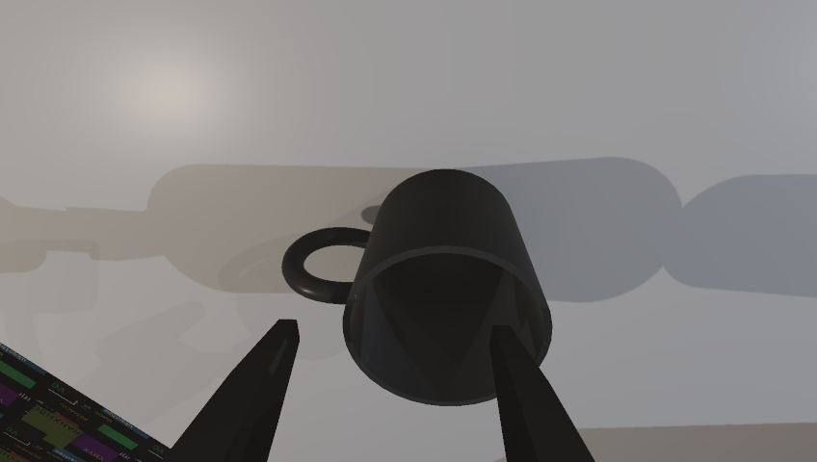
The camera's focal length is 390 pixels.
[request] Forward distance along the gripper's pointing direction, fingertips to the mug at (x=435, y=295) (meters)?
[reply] About 0.077 m
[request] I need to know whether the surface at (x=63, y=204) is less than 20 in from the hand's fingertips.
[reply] Yes
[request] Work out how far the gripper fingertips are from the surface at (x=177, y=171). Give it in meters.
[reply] About 0.165 m
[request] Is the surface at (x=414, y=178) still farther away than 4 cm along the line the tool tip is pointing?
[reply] Yes
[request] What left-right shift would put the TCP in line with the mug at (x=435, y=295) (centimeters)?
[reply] Right: 2.1 cm
